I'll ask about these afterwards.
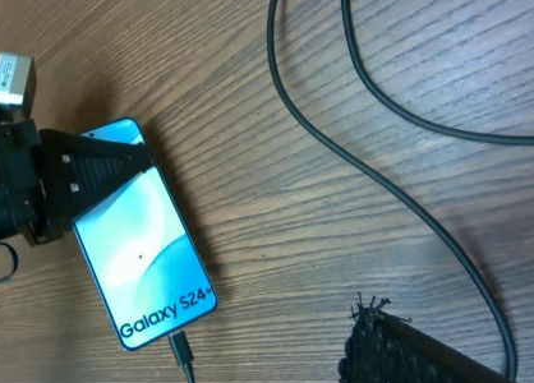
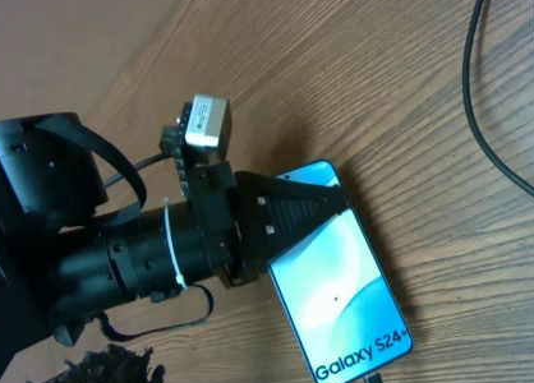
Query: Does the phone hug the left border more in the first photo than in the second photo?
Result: yes
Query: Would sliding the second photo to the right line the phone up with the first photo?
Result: no
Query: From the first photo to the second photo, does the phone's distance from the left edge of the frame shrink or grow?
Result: grow
